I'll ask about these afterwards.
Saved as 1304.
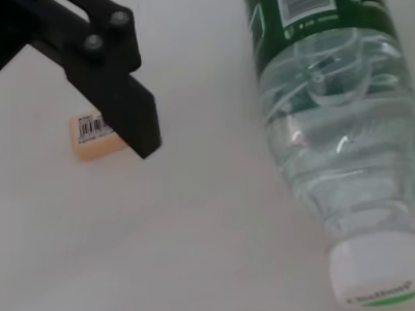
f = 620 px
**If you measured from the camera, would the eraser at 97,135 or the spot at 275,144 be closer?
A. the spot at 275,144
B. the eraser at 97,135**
A

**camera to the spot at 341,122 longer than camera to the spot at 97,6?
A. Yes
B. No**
A

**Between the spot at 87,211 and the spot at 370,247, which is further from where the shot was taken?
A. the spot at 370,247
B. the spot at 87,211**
B

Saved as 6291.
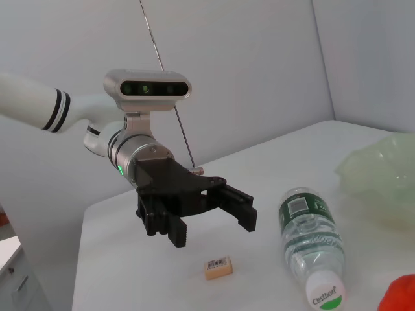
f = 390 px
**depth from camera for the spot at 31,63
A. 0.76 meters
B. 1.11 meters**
A

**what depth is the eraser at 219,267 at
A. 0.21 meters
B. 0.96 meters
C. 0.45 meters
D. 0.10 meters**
C

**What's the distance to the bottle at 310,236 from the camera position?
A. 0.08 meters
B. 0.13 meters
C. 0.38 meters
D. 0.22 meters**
C

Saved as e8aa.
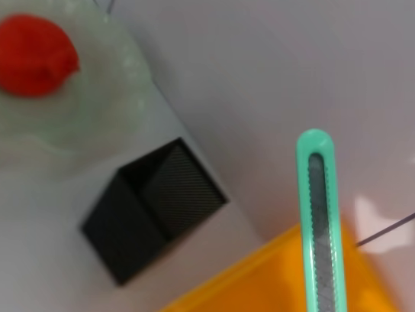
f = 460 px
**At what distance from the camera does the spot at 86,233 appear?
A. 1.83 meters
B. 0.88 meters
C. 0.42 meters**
C

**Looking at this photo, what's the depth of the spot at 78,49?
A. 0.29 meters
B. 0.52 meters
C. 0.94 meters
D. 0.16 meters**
B

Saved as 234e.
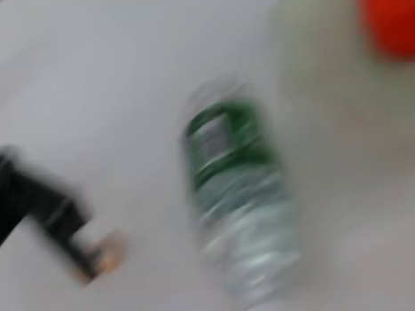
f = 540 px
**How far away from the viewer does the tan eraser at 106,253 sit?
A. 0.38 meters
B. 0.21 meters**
A

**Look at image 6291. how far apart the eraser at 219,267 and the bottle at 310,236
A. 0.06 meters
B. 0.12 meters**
B

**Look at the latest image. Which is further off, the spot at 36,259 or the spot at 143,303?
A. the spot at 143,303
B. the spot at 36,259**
B

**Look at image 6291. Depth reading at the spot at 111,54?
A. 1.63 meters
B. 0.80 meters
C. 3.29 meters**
B

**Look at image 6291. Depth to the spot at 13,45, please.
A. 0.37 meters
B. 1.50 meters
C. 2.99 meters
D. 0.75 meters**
D

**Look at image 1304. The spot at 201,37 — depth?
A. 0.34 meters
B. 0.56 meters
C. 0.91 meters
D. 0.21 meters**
A

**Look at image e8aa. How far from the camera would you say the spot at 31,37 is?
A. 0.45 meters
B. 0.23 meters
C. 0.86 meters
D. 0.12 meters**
A

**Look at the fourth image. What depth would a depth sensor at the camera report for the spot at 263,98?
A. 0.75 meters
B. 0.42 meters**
B

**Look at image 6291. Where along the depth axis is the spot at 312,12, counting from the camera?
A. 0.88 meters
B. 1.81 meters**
A

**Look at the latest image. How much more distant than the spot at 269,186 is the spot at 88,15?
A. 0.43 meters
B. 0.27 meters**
B

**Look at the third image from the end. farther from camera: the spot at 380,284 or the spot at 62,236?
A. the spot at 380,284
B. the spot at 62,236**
B

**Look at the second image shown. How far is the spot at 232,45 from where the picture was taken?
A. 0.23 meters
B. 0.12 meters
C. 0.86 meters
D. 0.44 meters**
C

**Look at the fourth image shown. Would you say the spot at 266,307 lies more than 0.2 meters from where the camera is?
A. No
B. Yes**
B

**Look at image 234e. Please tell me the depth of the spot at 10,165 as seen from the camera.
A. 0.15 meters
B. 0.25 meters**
B

